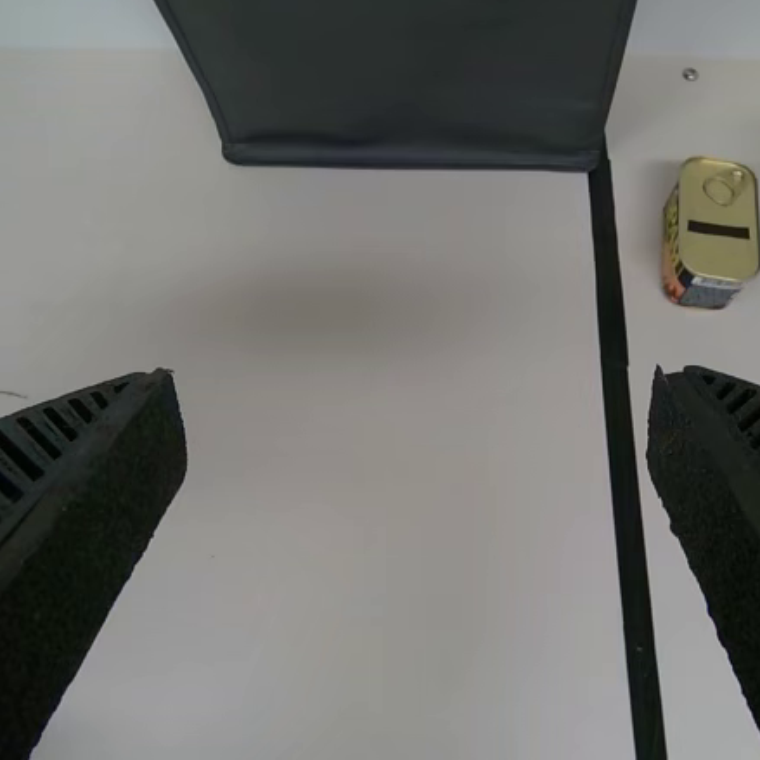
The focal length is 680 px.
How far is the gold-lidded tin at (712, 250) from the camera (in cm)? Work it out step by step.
True span: about 10.6 cm
Edges: (712, 160), (712, 307)
Span in the image = 307 - 160 = 147 px
Distance = focal length * true span / span in the image = 680 * 10.6 / 147 = 49.0 cm
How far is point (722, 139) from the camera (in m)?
0.56
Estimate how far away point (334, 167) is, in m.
0.53
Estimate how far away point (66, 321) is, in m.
0.48
